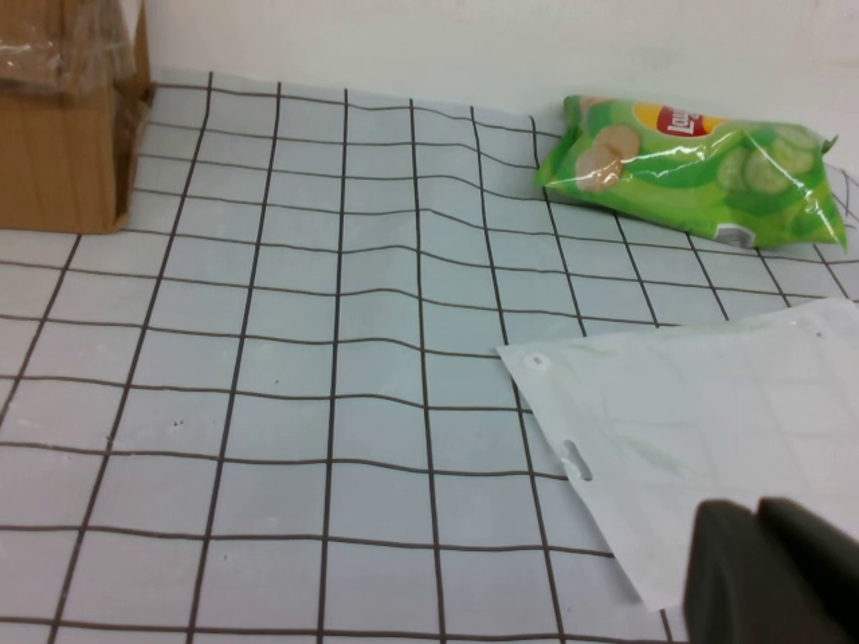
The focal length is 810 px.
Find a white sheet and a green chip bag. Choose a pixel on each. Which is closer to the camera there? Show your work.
White sheet: pixel (712, 430), depth ≈ 46.8 cm
Green chip bag: pixel (698, 168), depth ≈ 61.7 cm
Compare the depths: 46.8 < 61.7
Closer to the camera: white sheet
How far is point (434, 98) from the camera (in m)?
0.70
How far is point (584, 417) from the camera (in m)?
0.46
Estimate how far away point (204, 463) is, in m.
0.39
